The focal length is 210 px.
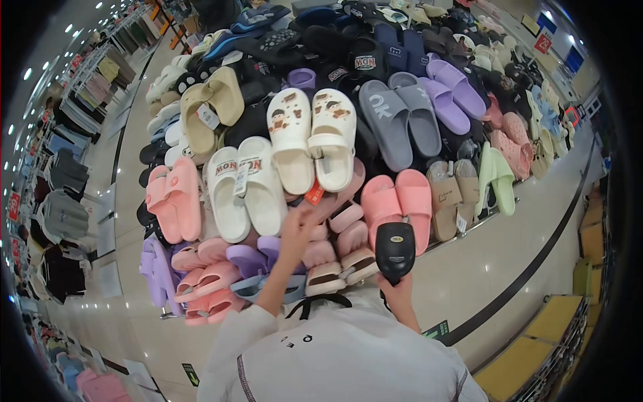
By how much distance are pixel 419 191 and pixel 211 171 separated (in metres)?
0.571

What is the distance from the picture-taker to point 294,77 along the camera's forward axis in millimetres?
617

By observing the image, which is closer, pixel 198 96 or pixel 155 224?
pixel 198 96

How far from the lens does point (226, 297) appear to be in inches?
19.26

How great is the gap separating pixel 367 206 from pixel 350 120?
23.0 centimetres

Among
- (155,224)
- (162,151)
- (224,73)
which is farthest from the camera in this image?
(162,151)

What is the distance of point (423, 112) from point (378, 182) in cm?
27.3

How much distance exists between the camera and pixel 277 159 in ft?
1.626

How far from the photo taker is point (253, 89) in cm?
51.0

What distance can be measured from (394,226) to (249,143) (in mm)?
420

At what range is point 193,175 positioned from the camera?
0.511 metres

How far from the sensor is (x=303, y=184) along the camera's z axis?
0.514m

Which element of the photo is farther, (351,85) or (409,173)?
(351,85)

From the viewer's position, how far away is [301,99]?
0.446 metres

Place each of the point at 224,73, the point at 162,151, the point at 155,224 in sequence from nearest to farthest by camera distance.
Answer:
the point at 224,73, the point at 155,224, the point at 162,151

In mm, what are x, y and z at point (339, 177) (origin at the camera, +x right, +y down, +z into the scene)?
(71, -59, 487)

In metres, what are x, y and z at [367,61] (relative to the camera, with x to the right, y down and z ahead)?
(0.176, -0.426, 0.500)

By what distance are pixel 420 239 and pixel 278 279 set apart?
0.388 metres

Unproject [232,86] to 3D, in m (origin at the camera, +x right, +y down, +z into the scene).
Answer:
(-0.216, -0.323, 0.479)

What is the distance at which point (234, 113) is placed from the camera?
0.483 metres

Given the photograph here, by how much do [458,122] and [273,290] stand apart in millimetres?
680

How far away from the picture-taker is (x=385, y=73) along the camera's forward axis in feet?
1.695
